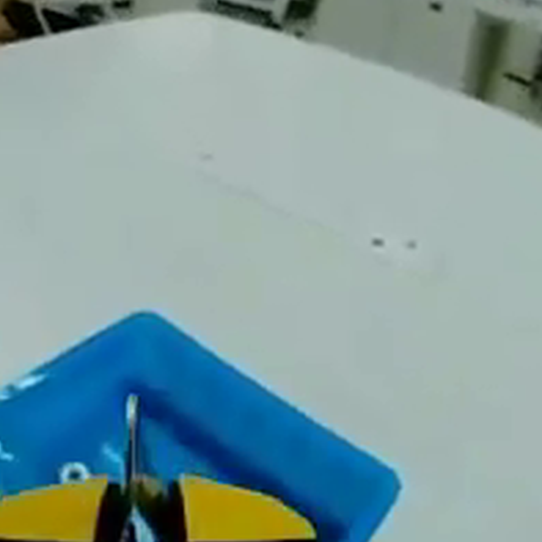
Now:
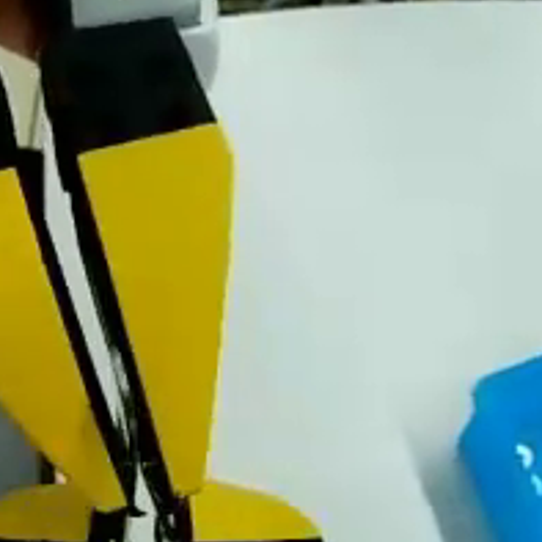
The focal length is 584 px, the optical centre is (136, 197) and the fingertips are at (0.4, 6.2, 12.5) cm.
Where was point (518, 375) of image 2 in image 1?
[28, 386]
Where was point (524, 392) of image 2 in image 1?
[53, 398]
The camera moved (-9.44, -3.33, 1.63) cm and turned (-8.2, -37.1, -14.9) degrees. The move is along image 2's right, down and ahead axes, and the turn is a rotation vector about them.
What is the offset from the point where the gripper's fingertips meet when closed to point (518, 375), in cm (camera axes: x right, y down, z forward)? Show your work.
Same point in image 1: (28, 386)
Lens distortion: too large to triangulate
Depth by eye ≈ 24.8 cm
Right of the camera ≈ 20.0 cm
Down from the camera ≈ 9.3 cm
Offset = (right, down, depth) - fingertips = (20.0, 9.3, 24.8) - (0.4, 6.2, 12.5) = (19.6, 3.1, 12.3) cm
Between the fingers? no
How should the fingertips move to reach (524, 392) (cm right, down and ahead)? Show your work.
Same point in image 1: (53, 398)
Lens distortion: too large to triangulate
Depth by eye ≈ 25.8 cm
Right of the camera ≈ 21.4 cm
Down from the camera ≈ 10.8 cm
Offset = (right, down, depth) - fingertips = (21.4, 10.8, 25.8) - (0.4, 6.2, 12.5) = (21.0, 4.6, 13.3) cm
Between the fingers? no
